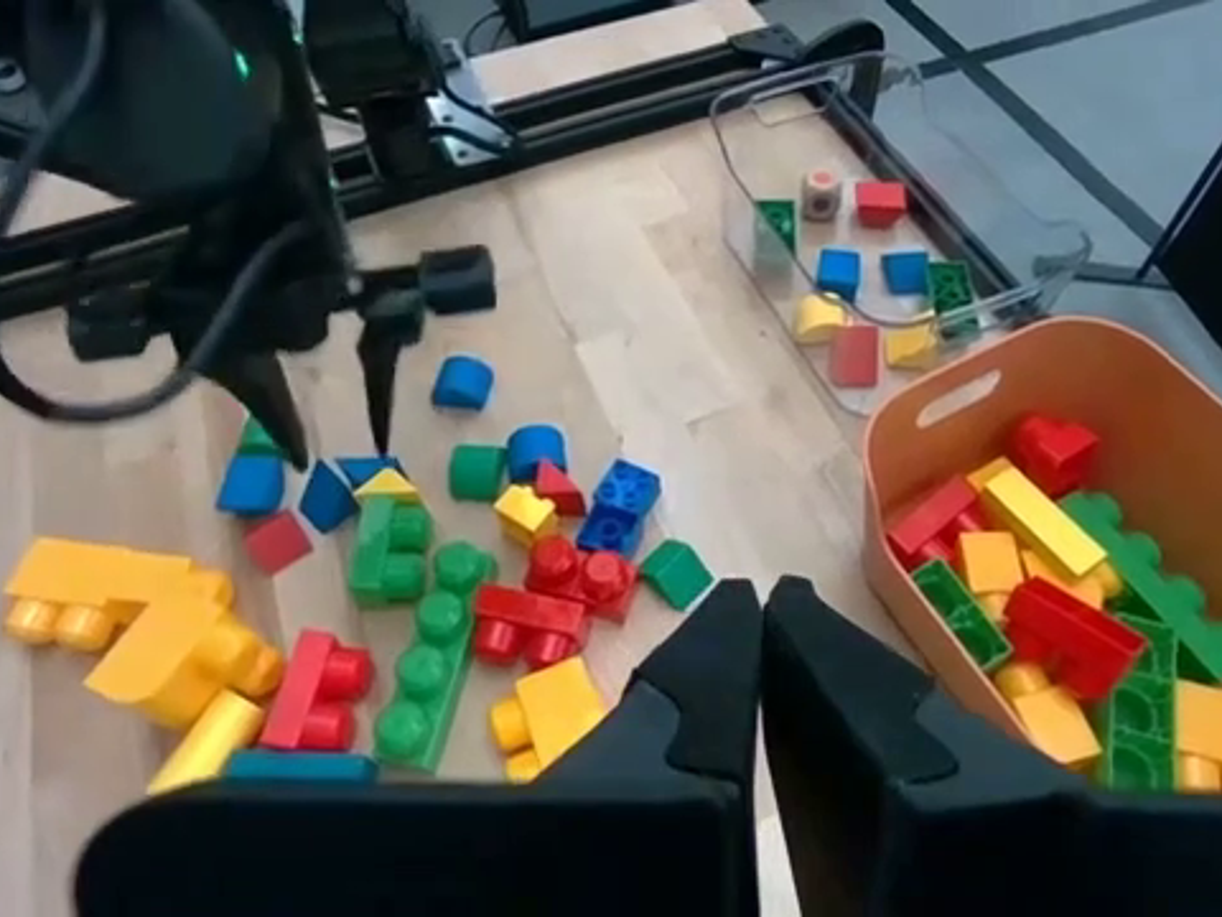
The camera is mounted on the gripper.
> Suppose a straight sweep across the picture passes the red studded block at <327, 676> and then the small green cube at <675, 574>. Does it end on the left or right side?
right
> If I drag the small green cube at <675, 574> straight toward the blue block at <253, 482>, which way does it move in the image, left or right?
left
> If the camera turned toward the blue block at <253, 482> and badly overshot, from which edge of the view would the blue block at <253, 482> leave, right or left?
right
